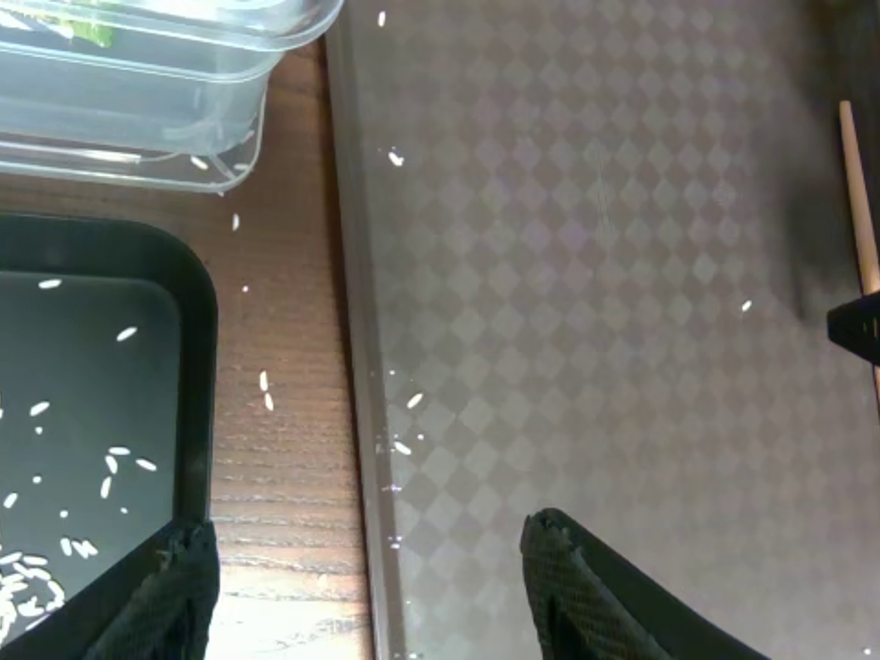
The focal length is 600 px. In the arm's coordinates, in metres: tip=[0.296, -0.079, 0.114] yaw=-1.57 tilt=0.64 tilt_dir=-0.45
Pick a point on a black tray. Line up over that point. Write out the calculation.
Black tray: pixel (28, 347)
Spot straight below the gripper: (254, 462)
Error right in the picture ~ -0.075 m
Error up in the picture ~ 0.038 m
Picture right, in the arm's axes = (cos(yaw), sin(yaw)) = (cos(-1.57), sin(-1.57)) = (0.001, -1.000)
Picture up, in the arm's axes = (-sin(yaw), cos(yaw)) = (1.000, 0.001)
Move = error right * picture right + error up * picture up = -0.075 * (0.001, -1.000) + 0.038 * (1.000, 0.001) = (0.038, 0.075) m
Target = tip + move = (0.296, -0.079) + (0.038, 0.075) = (0.334, -0.004) m
Distance to move = sqrt(0.038**2 + 0.075**2) = 0.084 m
Already lined up (within 0.02 m)? 0.084 >= 0.02, so no
